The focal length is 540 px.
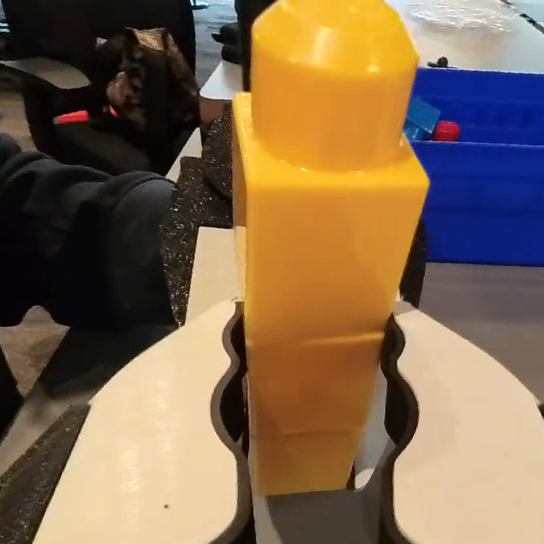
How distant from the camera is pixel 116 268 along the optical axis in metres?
0.327

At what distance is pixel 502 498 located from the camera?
68mm

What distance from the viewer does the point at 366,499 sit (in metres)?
0.258

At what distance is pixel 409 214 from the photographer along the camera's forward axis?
9.6 cm

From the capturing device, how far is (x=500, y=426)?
8.2cm

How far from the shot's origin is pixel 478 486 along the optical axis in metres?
0.071

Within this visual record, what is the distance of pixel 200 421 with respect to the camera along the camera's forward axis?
3.43 inches

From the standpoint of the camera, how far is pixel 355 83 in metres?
0.084

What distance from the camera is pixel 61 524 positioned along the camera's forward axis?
0.228 ft
